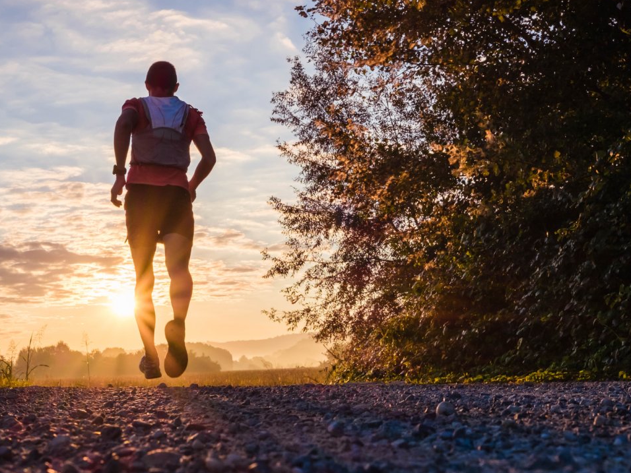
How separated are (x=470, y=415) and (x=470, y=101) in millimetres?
8756

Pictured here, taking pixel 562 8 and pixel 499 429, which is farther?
pixel 562 8

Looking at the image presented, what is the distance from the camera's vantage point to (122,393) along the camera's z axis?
600cm

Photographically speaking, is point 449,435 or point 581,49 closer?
point 449,435

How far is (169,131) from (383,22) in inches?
267

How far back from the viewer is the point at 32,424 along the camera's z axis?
371 centimetres

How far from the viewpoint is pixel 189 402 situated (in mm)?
4947

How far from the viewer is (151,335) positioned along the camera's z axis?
592cm

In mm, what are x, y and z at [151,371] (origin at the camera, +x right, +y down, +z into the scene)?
(-1402, 1151, 5872)

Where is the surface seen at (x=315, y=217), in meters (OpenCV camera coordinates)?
(-0.01, -0.54, 19.44)

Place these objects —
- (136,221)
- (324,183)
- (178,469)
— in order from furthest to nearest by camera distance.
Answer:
(324,183)
(136,221)
(178,469)

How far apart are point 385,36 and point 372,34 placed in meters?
0.33

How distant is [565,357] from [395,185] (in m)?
4.75

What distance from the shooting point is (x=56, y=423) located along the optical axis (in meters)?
3.77

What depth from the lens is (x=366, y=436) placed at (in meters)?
3.24

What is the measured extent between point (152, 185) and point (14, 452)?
3497 mm

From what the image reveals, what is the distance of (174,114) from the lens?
20.1 feet

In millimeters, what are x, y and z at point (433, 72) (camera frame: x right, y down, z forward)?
(2201, -3062, 12965)

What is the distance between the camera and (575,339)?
9.42 m

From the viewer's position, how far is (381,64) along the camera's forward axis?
41.1 ft

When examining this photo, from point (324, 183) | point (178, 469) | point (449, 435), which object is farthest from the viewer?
point (324, 183)

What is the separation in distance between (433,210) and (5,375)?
25.0 feet

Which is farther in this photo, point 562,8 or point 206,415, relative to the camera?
point 562,8
